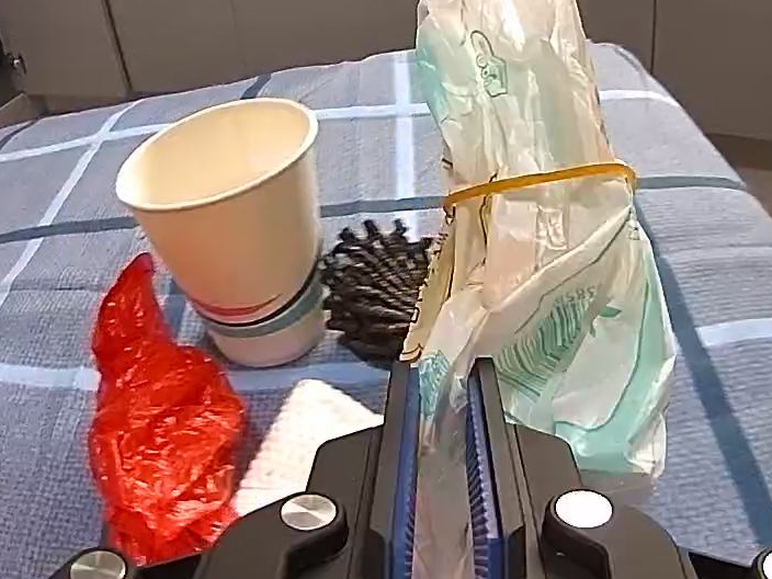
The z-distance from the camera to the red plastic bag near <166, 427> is 0.19 m.
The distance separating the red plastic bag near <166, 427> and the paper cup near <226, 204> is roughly 0.07 m.
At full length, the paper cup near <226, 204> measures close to 0.09 m.
